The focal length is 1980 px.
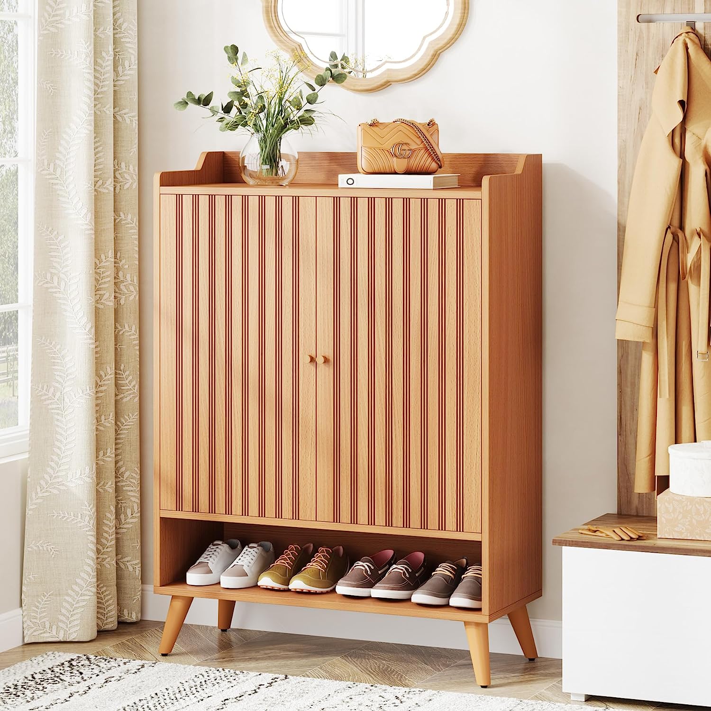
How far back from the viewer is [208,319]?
522 cm

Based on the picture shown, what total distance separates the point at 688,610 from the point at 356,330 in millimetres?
1089

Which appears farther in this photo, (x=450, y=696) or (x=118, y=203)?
(x=118, y=203)

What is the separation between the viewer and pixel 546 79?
534cm

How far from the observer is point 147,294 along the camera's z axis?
19.9 ft

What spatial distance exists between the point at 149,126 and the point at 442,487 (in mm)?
1704

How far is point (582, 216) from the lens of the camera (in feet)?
17.5

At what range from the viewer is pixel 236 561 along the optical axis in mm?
5440

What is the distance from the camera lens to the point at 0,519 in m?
5.51

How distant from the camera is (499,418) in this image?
492 centimetres

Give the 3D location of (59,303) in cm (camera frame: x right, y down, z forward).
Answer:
(-83, -15, 558)

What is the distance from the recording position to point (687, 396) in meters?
4.99

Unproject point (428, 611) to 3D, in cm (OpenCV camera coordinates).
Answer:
(18, 64, 497)

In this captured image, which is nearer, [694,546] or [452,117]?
[694,546]

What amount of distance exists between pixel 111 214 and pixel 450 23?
114 centimetres

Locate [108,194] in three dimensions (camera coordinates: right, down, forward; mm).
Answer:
(-717, -467, 5744)

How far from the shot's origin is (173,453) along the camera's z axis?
5.30m

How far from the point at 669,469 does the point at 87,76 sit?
6.37ft

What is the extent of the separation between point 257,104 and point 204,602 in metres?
1.58

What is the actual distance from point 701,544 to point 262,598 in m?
1.22
